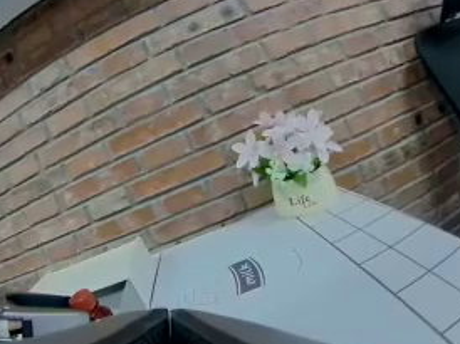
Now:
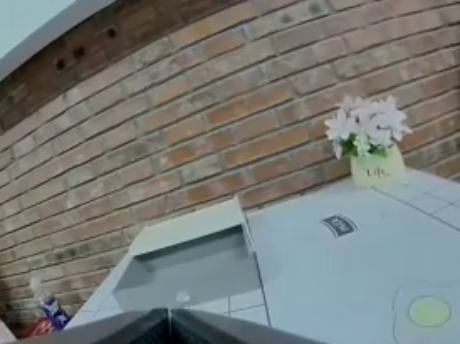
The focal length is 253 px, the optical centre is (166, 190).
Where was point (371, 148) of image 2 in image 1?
[289, 175]
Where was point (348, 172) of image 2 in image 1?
[271, 198]
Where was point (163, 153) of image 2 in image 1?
[67, 188]
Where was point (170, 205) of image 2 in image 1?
[80, 244]
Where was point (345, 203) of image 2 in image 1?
[261, 242]
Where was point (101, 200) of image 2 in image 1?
[11, 240]
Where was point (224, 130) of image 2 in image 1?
[128, 159]
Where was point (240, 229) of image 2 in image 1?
[130, 283]
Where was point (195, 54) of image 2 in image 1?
[94, 75]
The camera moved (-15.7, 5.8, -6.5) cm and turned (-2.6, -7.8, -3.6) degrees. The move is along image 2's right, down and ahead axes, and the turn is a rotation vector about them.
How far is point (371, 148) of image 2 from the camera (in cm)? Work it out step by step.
In image 1: (289, 175)
Lens distortion: too large to triangulate
Depth by eye ≈ 43.3 cm
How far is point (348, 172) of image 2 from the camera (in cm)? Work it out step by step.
In image 1: (271, 198)
Lens distortion: too large to triangulate
Depth by eye ≈ 60.0 cm
